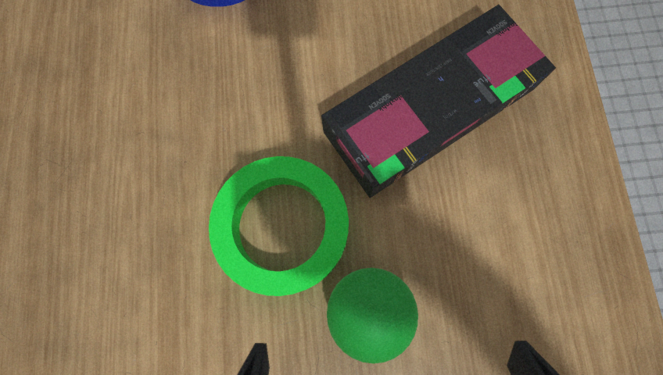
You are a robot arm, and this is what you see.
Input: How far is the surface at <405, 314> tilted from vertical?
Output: 51 degrees
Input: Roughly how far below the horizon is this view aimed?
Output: 77 degrees
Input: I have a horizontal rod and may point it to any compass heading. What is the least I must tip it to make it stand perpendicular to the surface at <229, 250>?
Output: 90 degrees
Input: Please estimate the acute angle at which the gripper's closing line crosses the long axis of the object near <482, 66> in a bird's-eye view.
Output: 33 degrees
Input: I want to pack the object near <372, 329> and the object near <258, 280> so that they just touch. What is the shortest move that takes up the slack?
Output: 1.1 centimeters
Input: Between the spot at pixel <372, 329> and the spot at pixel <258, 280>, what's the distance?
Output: 9.9 centimeters
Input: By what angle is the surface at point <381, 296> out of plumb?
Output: 65 degrees
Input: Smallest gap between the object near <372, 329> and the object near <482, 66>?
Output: 6.0 centimeters
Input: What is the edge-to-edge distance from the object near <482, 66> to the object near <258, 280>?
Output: 2.0 centimeters
